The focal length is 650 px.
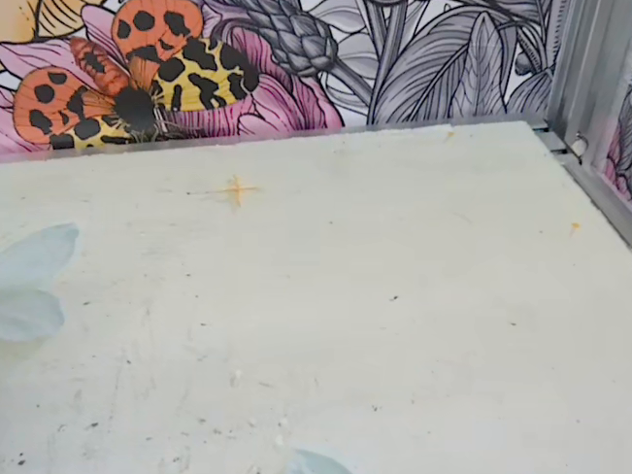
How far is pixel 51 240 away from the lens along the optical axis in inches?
13.56

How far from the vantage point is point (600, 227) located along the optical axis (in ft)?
1.146

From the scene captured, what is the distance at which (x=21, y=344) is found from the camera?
28.9 centimetres

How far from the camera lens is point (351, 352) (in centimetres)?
28.2

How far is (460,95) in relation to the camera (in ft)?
1.576

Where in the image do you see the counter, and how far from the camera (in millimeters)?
[257,349], 285 millimeters

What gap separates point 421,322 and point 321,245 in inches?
2.81

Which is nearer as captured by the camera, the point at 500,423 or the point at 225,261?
the point at 500,423

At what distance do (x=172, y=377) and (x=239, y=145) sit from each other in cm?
17.9

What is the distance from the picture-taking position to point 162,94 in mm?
443

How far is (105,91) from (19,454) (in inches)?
9.81

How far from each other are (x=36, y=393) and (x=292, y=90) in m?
0.261

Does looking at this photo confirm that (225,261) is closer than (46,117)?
Yes

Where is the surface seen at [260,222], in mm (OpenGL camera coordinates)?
(-29, 5, -356)

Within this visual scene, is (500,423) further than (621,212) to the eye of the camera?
No

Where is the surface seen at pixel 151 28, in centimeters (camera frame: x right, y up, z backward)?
(-9.7, 11.5, -41.9)

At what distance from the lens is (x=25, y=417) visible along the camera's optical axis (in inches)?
10.16

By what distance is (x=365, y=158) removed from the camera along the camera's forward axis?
40.3 centimetres
